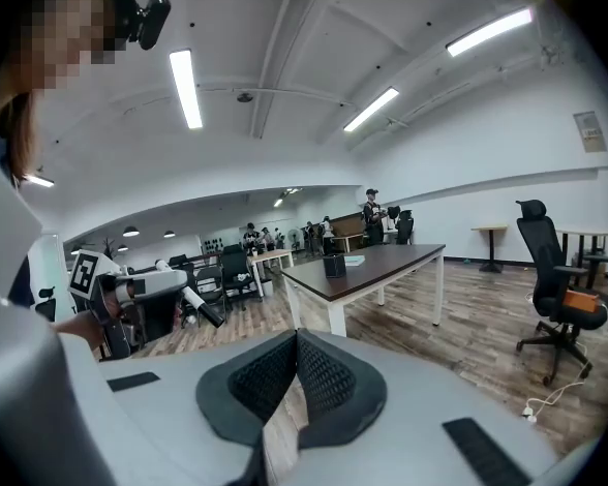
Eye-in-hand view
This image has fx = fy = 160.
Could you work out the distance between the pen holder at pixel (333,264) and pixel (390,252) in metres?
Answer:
0.66
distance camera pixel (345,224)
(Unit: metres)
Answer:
5.30
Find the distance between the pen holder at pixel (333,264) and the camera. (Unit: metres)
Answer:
0.82
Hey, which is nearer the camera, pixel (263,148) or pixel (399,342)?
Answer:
pixel (399,342)
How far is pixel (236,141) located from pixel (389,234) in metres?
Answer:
4.35
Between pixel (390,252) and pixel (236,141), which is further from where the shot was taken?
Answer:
pixel (236,141)
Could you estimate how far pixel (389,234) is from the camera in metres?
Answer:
3.89
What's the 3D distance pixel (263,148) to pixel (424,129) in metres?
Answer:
3.58
